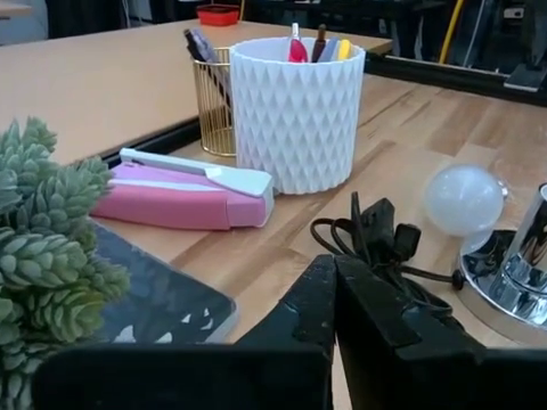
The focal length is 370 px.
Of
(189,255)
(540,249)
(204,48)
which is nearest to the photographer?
(540,249)

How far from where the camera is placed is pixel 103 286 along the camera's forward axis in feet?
0.536

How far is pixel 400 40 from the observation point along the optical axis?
239.7cm

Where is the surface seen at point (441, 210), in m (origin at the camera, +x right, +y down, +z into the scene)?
(0.133, 0.004, 0.286)

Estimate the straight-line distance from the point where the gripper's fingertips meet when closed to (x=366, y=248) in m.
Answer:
0.144

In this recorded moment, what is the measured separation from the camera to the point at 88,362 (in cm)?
3.5

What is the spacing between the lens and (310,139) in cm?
31.2

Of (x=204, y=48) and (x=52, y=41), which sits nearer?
(x=204, y=48)

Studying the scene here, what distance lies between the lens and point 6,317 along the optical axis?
0.351 feet

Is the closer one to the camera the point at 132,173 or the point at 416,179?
the point at 132,173

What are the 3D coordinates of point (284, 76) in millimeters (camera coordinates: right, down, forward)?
(9, -99, 284)

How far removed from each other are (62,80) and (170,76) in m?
0.196

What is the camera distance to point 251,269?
0.270 meters

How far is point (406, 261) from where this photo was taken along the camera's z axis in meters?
0.269

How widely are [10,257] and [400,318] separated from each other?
0.350ft

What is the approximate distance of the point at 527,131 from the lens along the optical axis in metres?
0.481

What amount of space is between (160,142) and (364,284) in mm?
379

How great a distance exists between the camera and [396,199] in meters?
0.345

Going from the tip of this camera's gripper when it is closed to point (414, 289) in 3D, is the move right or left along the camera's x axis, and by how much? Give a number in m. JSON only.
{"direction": "right", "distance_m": 0.069}

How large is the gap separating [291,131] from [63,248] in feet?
0.730

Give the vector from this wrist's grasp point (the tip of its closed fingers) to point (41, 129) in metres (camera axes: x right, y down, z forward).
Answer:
(-0.110, -0.051, 0.046)

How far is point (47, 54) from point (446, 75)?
2.892 ft

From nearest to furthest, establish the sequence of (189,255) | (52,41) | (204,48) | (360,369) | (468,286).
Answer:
(360,369)
(468,286)
(189,255)
(204,48)
(52,41)

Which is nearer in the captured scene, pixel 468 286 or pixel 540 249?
pixel 540 249

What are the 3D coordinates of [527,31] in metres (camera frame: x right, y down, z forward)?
(0.281, -0.193, 0.395)

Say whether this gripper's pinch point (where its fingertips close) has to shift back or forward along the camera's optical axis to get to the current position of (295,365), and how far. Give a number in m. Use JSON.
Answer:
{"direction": "back", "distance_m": 0.075}

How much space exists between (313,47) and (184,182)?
16.0cm
